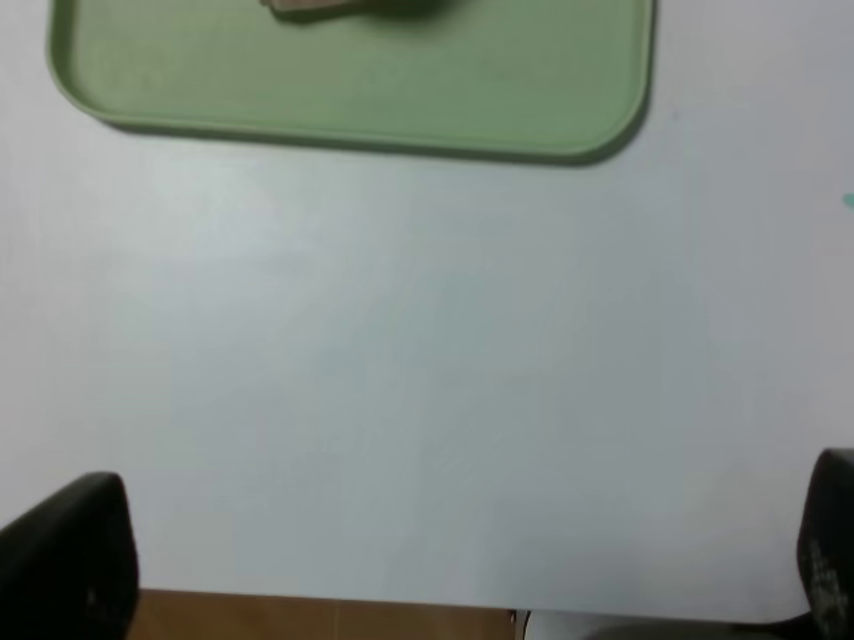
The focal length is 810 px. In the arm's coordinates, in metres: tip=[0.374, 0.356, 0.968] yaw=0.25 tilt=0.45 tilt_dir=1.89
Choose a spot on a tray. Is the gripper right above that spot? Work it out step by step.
Tray: pixel (362, 92)
Where the gripper would land: (458, 414)
Gap right in the image ~ -0.043 m
Gap up in the image ~ 0.149 m
Image right, in the arm's axes = (cos(yaw), sin(yaw)) = (cos(0.25), sin(0.25)) = (0.969, 0.247)
Image up, in the arm's axes = (-sin(yaw), cos(yaw)) = (-0.247, 0.969)
Move = gap right * image right + gap up * image up = -0.043 * (0.969, 0.247) + 0.149 * (-0.247, 0.969) = (-0.078, 0.134) m
New position = tip + move = (0.374, 0.356) + (-0.078, 0.134) = (0.296, 0.490) m
Length of the move = sqrt((-0.078)**2 + 0.134**2) = 0.155 m
Lined up (within 0.02 m)? 0.155 >= 0.02, so no
